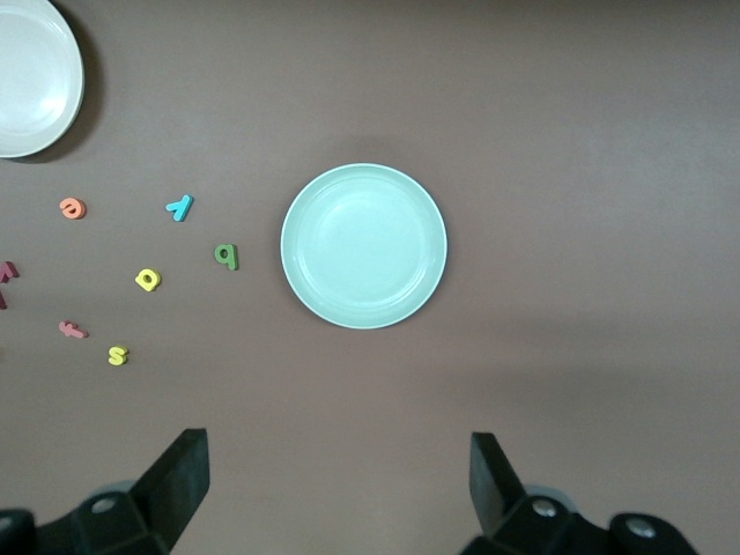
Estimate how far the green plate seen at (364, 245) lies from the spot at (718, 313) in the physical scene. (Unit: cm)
46.1cm

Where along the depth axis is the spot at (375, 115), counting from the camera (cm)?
54.0cm

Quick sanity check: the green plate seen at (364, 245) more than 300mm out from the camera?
yes

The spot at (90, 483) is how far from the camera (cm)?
61.8cm

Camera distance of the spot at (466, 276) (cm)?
56.6cm

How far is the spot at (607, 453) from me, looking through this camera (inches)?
23.4in

